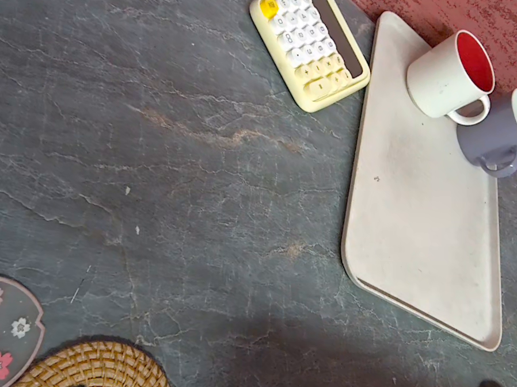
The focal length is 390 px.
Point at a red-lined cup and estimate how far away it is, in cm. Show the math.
Position in the image: (452, 77)
Edge pixels: (420, 109), (490, 61)
Apparent size = sqrt((490 - 420)**2 + (109 - 61)**2) = 85 px
Real size ~ 11.2 cm
Depth = focal length * real size / apparent size = 390 * 11.2 / 85 = 51.4 cm
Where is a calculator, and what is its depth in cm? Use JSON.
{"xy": [310, 41], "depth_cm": 42.9}
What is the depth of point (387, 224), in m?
0.444
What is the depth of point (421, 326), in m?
0.434
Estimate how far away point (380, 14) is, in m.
0.580
